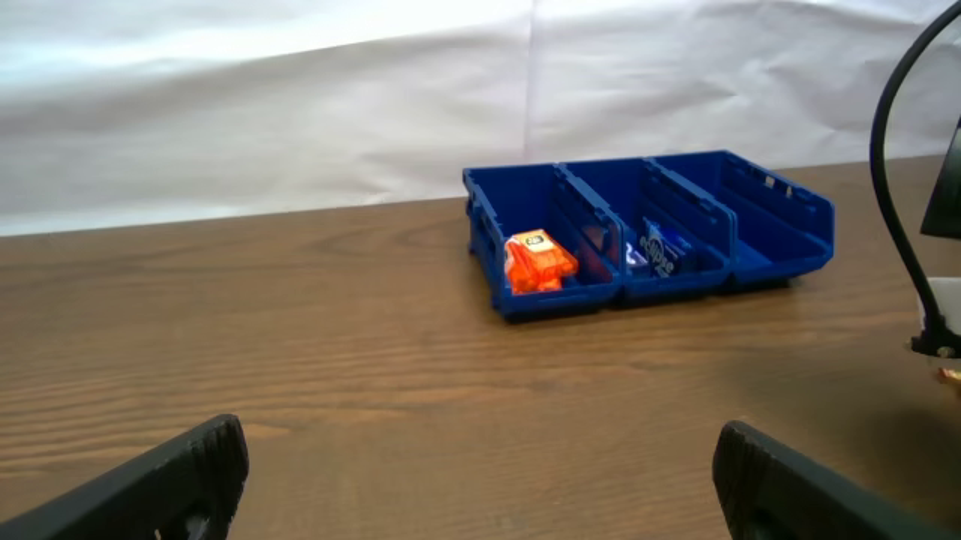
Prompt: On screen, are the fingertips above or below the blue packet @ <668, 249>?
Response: The fingertips appear below the blue packet @ <668, 249> in the 2D image.

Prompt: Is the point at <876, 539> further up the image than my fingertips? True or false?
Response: False.

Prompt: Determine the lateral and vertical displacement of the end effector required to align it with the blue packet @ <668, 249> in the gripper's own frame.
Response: Move 15.7 centimetres right and 10.4 centimetres down.

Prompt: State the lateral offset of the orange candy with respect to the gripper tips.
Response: That's 4.1 centimetres right.

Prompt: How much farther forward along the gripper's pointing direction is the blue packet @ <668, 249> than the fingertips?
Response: 33.9 centimetres more.

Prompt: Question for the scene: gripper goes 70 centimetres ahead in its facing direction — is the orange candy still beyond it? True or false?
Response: False.

